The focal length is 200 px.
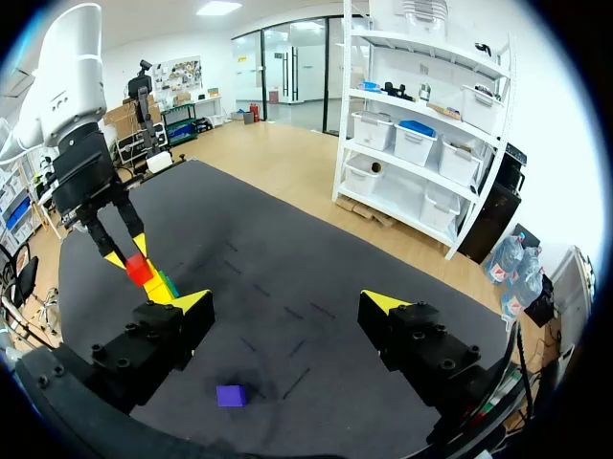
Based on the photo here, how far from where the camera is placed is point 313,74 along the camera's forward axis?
106.73 inches

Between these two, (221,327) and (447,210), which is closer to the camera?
(221,327)

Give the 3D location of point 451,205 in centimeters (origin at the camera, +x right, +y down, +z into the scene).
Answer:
(111.8, -12.8, 111.6)

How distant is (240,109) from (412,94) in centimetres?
373.4

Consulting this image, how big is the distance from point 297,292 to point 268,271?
0.217ft

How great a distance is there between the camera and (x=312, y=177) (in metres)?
2.048

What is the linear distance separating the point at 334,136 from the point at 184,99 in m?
2.931

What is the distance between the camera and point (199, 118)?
3386mm

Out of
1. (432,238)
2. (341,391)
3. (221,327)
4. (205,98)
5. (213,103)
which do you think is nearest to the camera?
(341,391)

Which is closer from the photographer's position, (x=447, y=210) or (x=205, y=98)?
(x=447, y=210)

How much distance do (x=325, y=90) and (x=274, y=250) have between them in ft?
10.551

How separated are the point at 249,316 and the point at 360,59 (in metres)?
2.042

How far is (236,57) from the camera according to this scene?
3.167 m

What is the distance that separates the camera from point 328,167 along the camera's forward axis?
7.256 ft

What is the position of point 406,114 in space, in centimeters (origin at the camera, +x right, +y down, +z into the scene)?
(90.1, -87.3, 126.7)

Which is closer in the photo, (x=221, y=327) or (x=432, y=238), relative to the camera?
(x=221, y=327)

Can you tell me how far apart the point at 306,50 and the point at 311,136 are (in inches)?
64.10

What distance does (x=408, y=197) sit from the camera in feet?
4.842

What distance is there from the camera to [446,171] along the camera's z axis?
97.7cm

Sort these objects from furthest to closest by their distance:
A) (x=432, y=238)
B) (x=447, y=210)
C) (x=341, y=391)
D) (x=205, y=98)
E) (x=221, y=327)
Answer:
(x=205, y=98)
(x=432, y=238)
(x=447, y=210)
(x=221, y=327)
(x=341, y=391)

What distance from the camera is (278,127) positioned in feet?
11.252

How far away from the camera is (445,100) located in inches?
39.39

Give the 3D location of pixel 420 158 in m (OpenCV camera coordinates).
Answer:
(0.804, -0.411, 1.054)
